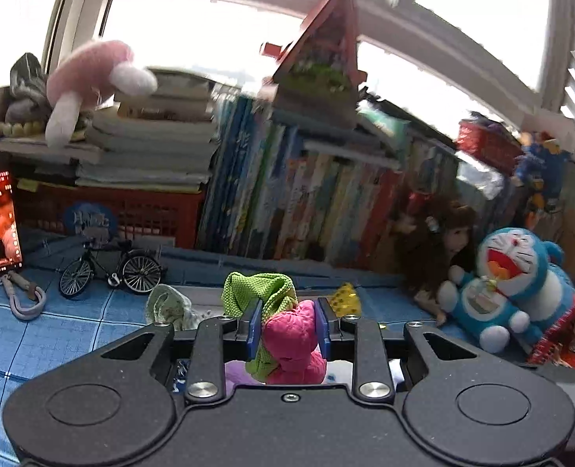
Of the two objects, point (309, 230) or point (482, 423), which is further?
point (309, 230)

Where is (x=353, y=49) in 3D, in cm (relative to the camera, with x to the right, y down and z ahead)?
(12.9, -36.4, 48.9)

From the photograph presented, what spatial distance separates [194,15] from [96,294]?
595 mm

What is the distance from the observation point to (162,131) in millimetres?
374

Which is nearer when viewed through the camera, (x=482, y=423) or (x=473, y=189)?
(x=482, y=423)

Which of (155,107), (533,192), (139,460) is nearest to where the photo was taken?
(139,460)

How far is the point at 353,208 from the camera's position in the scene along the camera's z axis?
0.596m

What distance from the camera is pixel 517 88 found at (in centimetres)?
63.4

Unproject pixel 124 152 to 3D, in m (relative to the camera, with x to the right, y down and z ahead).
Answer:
(-0.238, -0.119, 0.371)

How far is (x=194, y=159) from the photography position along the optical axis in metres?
0.410

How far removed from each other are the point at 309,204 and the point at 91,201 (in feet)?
1.301

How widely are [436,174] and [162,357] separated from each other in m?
0.709

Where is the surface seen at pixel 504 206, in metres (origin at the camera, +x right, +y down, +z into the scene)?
(0.646, -0.081, 0.696)

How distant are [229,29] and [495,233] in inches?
28.55

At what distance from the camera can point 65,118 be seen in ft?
0.967

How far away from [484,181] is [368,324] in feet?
2.213

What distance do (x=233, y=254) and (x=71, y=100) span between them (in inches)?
15.40

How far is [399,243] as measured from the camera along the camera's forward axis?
0.582 m

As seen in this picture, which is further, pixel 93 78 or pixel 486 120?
pixel 486 120

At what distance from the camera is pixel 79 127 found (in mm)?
331

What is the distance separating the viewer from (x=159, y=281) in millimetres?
424

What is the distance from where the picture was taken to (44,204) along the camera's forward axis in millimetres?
375

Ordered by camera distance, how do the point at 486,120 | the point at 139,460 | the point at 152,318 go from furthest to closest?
the point at 486,120
the point at 152,318
the point at 139,460
